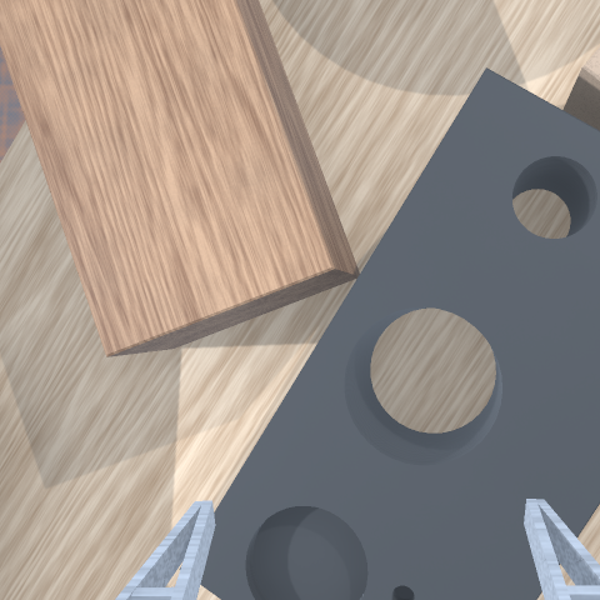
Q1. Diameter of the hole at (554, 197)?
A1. About 27 millimetres.

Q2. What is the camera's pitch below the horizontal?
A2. About 76 deg.

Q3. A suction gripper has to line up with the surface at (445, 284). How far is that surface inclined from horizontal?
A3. About 0 deg.

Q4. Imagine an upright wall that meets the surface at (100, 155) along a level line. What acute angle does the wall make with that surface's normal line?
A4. About 0 deg.

